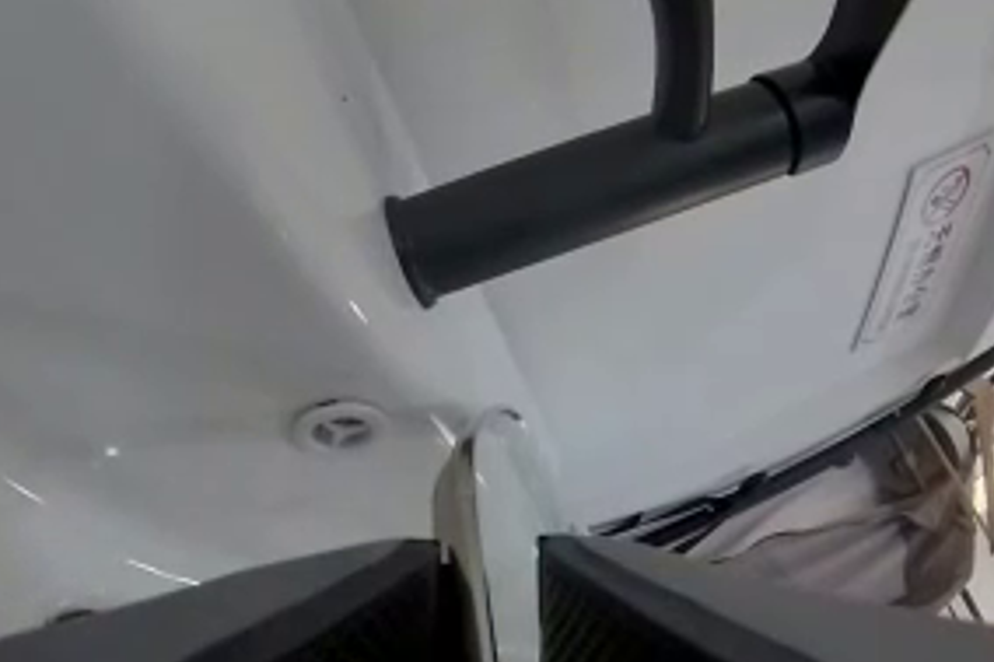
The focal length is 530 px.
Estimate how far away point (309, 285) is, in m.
0.13
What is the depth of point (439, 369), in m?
0.20
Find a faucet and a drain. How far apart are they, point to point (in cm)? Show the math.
Faucet: pixel (705, 141), depth: about 18.3 cm
Drain: pixel (330, 429), depth: about 16.1 cm
Difference across the image: about 16.2 cm
Depth difference = 18.3 - 16.1 = 2.2 cm
Total distance = sqrt(difference across the image^2 + depth difference^2) = sqrt(16.2^2 + 2.2^2) = 16.3 cm
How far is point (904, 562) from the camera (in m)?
0.68
